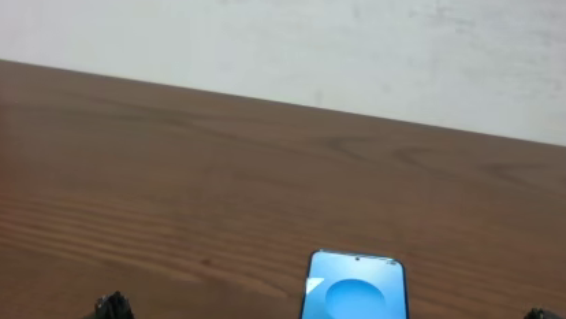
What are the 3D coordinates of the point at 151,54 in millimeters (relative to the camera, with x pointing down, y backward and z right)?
(-145, -639, -179)

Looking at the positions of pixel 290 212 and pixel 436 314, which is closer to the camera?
pixel 436 314

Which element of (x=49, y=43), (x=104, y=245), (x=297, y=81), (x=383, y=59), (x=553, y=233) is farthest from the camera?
(x=49, y=43)

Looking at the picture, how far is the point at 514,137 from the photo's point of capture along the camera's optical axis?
58.9 cm

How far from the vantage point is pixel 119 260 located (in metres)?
0.345

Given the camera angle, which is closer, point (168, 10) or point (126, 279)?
point (126, 279)

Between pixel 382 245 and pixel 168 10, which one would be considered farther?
pixel 168 10

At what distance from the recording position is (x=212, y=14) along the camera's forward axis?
1.954 feet

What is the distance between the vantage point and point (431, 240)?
38.4 centimetres

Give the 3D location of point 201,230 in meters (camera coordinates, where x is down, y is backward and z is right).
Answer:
(0.060, -0.380, -0.067)

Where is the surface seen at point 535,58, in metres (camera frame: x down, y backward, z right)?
(-0.129, -0.538, 0.320)

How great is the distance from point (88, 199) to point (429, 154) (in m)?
0.371

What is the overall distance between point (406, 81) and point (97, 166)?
38.6cm

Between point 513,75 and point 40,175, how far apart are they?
1.810 feet

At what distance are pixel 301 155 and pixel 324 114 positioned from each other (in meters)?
0.122

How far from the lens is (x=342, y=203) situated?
0.426 meters

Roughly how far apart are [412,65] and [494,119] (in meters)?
0.139

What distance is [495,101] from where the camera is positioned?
1.880 feet

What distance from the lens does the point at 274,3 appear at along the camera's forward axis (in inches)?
22.55

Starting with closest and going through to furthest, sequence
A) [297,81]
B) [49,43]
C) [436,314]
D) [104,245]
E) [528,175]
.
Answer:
1. [436,314]
2. [104,245]
3. [528,175]
4. [297,81]
5. [49,43]

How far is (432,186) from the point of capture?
0.462 metres

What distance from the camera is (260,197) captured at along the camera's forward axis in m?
0.427

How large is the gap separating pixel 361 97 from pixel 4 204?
0.420m
